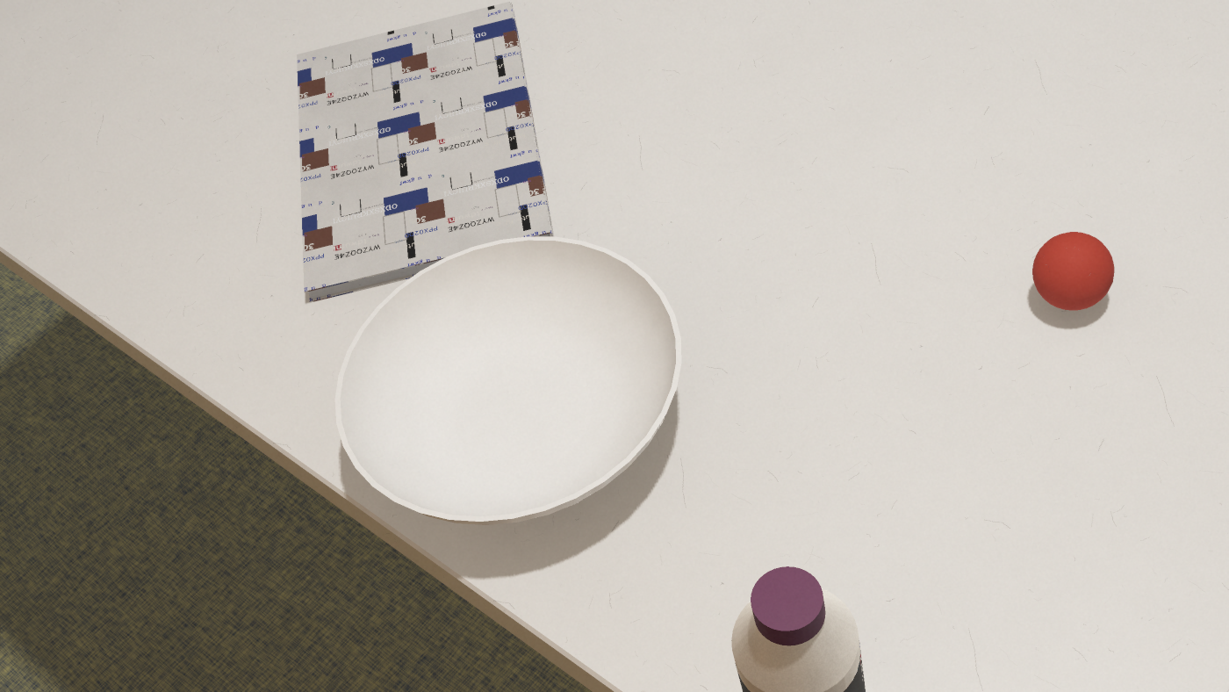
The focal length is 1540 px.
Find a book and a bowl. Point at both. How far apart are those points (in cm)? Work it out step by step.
Book: at (415, 150), depth ≈ 100.8 cm
Bowl: at (508, 380), depth ≈ 88.3 cm
Difference in the image plane ≈ 16.4 cm
Depth difference = 100.8 − 88.3 = 12.5 cm
Distance = √(difference in the image plane² + depth difference²) = √(16.4² + 12.5²) = 20.6 cm
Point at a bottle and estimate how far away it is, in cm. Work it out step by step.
Pixel: (796, 637)
Edges: (733, 629), (857, 629)
Size in pixels = 857 − 733 = 124 px
Physical size ≈ 5.3 cm
Depth = focal length × physical size ÷ size in pixels = 1540 × 5.3 ÷ 124 = 65.8 cm
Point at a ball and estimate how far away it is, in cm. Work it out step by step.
Pixel: (1073, 270)
Edges: (1044, 299), (1101, 242)
Size in pixels = √((1101 − 1044)² + (299 − 242)²) = 81 px
Physical size ≈ 4.2 cm
Depth = focal length × physical size ÷ size in pixels = 1540 × 4.2 ÷ 81 = 79.9 cm
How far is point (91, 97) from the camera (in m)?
1.123
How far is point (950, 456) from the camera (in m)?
0.803
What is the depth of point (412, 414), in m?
0.871
